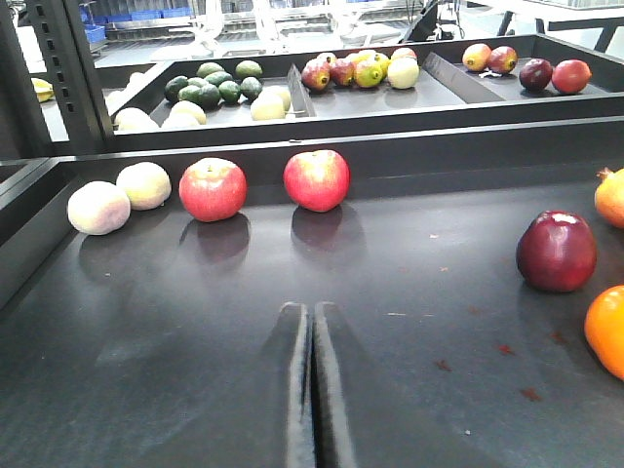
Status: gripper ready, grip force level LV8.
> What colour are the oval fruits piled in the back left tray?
Dark green
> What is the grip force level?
LV8
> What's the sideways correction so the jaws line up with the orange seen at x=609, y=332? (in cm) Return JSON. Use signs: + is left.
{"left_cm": -25.5}
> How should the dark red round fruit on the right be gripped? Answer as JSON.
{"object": "dark red round fruit", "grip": "around its sides", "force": "gentle", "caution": "avoid bruising the skin"}
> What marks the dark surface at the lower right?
Small reddish-brown spots are scattered on the dark surface there.
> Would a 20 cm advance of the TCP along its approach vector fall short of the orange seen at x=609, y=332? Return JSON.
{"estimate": true}
